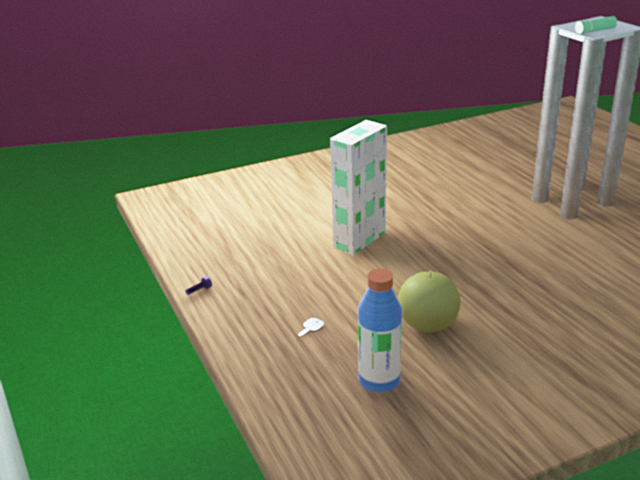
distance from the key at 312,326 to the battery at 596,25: 63.6 cm
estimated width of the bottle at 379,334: 5.1 cm
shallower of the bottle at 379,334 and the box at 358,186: The bottle
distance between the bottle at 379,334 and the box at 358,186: 34.3 cm
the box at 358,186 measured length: 20.0 cm
